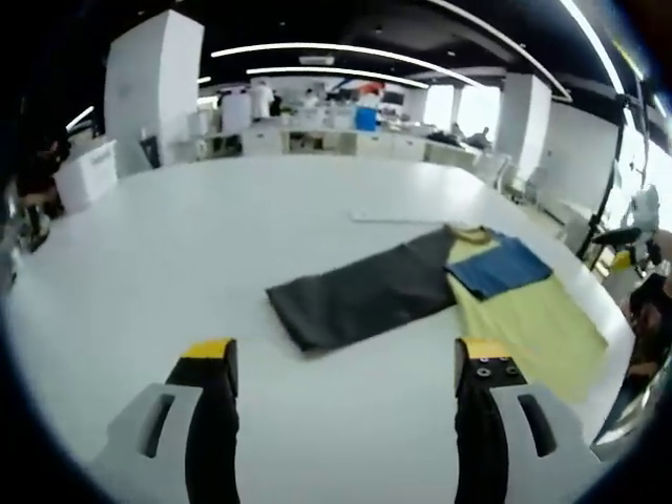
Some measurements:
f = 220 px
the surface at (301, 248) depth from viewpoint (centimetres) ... 35.3
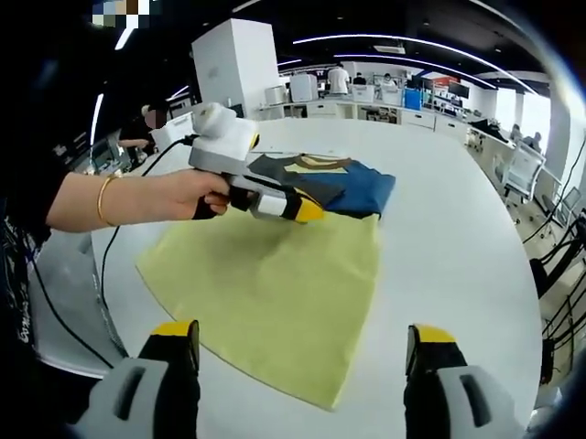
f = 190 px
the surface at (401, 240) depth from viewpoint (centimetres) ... 22.8
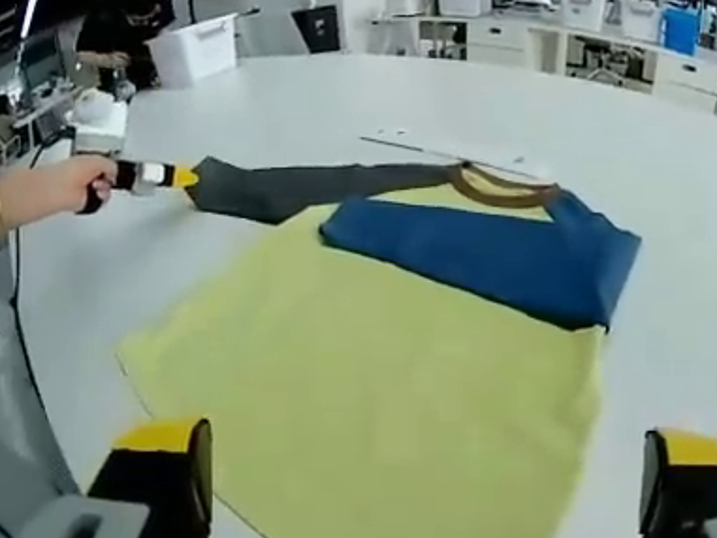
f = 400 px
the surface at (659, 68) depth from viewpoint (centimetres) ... 141.5
